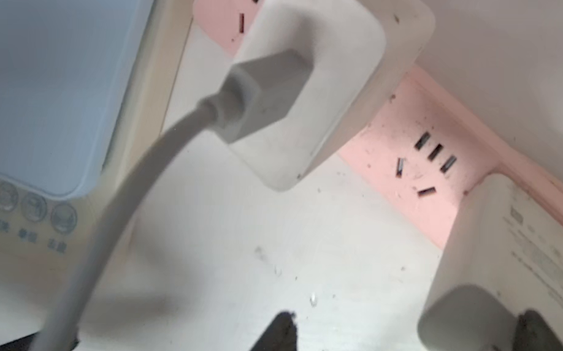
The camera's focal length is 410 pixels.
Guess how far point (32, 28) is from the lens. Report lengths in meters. About 0.189 meters
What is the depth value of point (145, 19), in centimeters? About 18.2 centimeters
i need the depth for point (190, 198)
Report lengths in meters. About 0.213 meters
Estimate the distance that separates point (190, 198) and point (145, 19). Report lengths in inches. About 3.0 inches
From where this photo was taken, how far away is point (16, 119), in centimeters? About 19.8 centimeters
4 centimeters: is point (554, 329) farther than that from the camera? Yes
